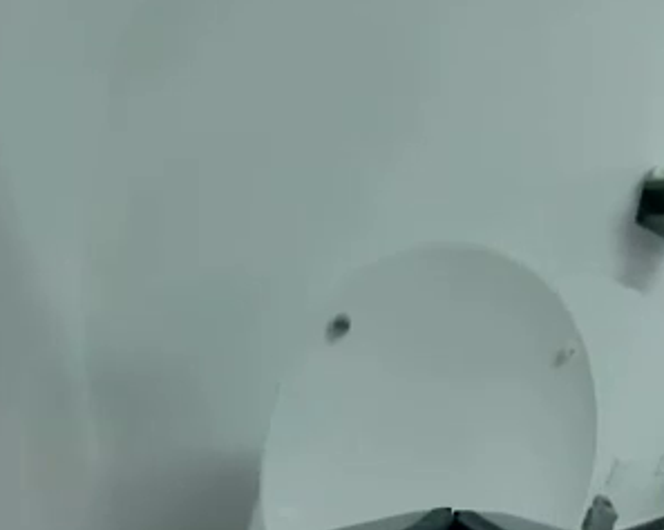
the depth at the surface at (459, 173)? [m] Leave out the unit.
0.534
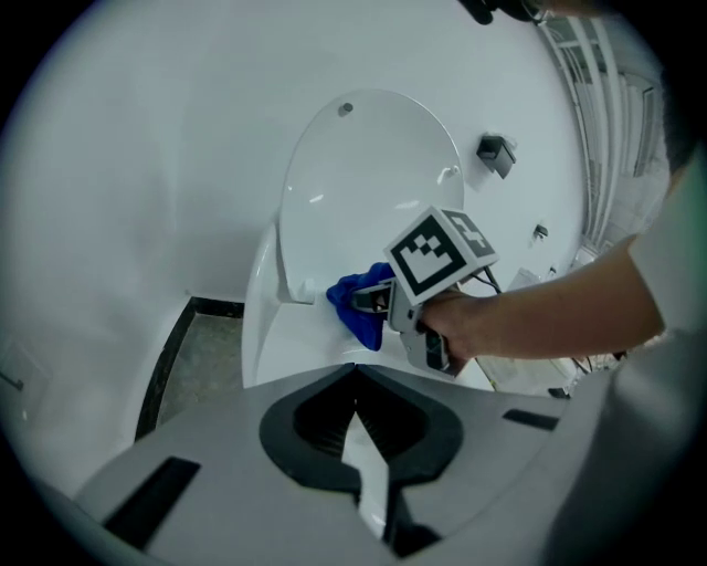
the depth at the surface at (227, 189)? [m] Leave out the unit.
0.391
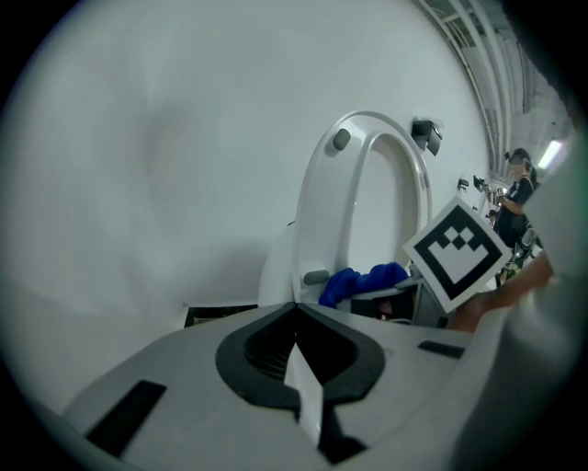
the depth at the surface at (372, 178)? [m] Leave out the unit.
0.214
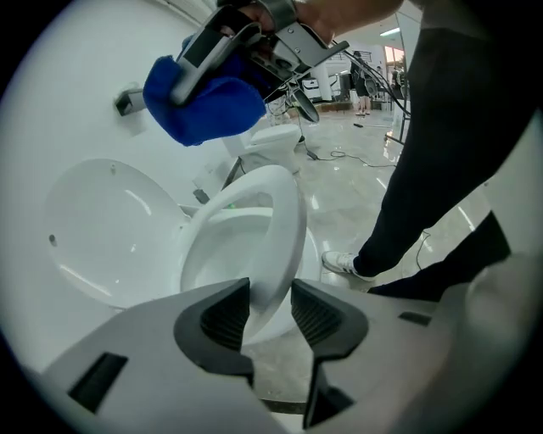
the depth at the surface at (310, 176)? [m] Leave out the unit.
1.105
